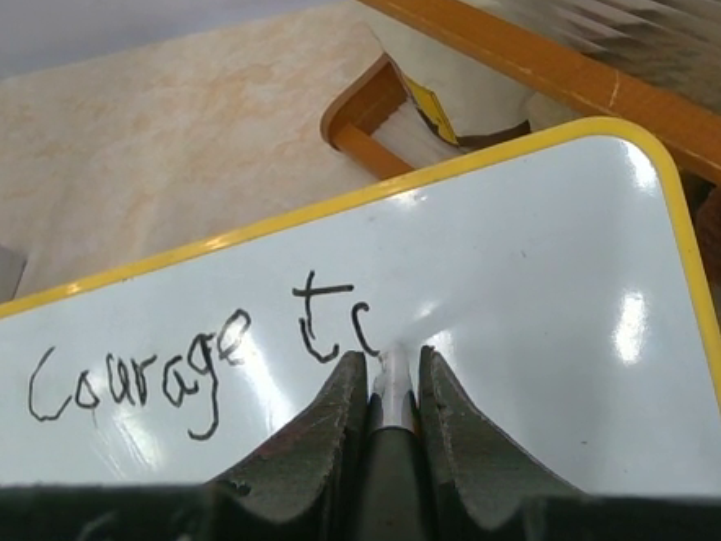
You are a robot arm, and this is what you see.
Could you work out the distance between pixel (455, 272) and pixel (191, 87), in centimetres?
50.4 cm.
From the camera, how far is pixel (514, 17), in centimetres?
32.9 cm.
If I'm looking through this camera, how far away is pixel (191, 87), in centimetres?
64.7 cm.
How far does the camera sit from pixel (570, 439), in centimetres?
21.3 cm.
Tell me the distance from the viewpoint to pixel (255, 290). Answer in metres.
0.249 m.
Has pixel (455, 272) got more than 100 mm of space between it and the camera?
Yes.
